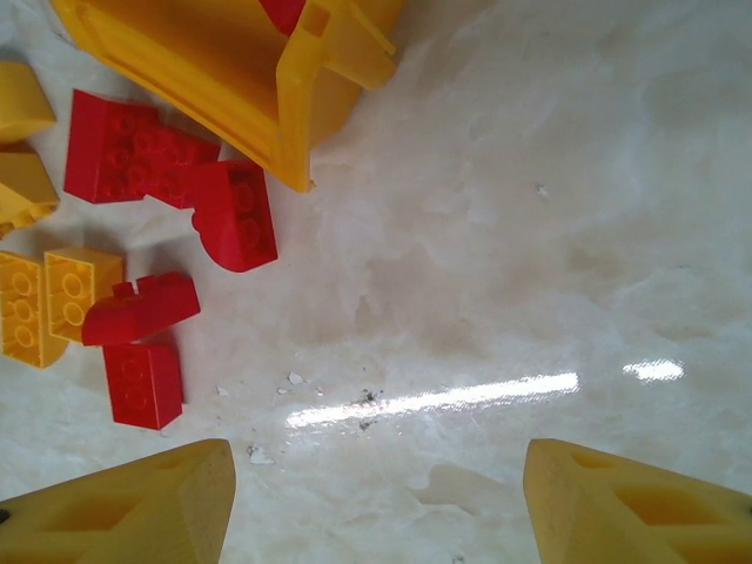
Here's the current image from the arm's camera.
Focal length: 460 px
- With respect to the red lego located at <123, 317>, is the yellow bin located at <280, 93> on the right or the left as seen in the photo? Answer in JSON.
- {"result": "right"}
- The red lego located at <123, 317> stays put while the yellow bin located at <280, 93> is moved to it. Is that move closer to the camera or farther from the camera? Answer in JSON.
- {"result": "farther"}
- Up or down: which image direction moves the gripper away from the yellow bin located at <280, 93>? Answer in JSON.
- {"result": "down"}
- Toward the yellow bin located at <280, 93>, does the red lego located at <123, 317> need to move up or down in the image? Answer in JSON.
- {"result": "up"}
